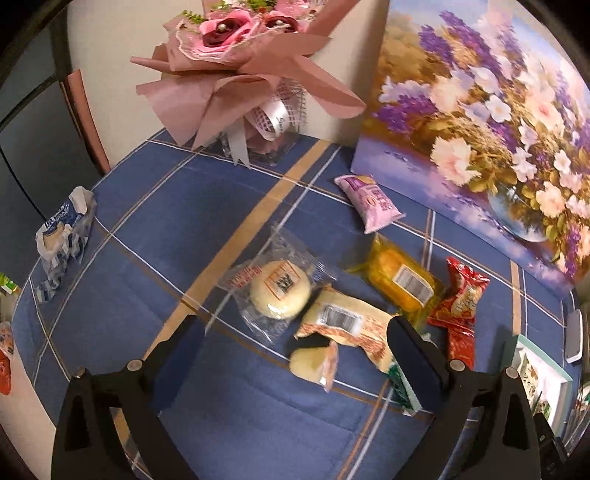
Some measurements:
Q: check: width of the round pastry @ (281, 289) < 0.1 meters?
A: yes
Q: How far is the yellow packet @ (406, 284) from where the picture was taken? Report lengths in metres. A rough figure will do. Reply in plain English.
A: 0.21 meters or so.
